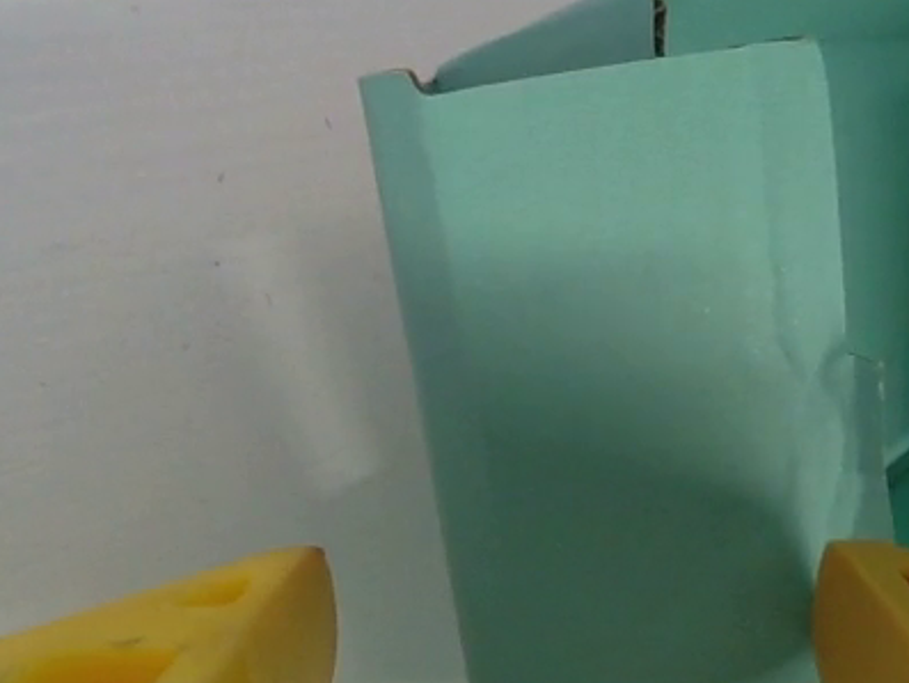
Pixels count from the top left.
- how far is the paper box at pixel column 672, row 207 in front of gripper along the direction its pointing
(A) 11 millimetres
(B) 23 millimetres
(C) 46 millimetres
(D) 94 millimetres
- A
- To get my fingers lined up with the paper box, which way and how far do I move sideways?
- Right 9 millimetres
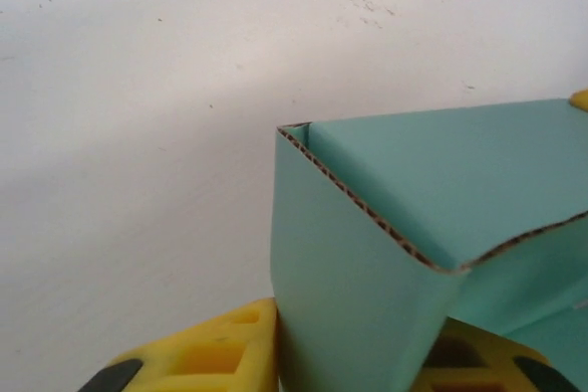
- To get my fingers lined up with the paper box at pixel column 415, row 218, which way and how far do I move sideways?
- Right 12 millimetres
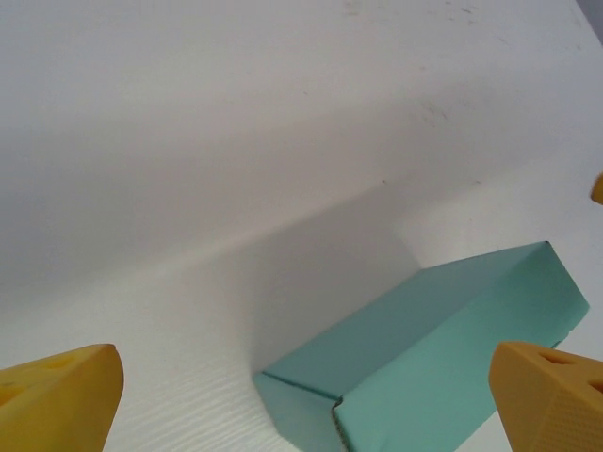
- To get my fingers lined up with the teal paper box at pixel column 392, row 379, which way and how far do I move sideways?
(A) left 32 millimetres
(B) right 32 millimetres
- B
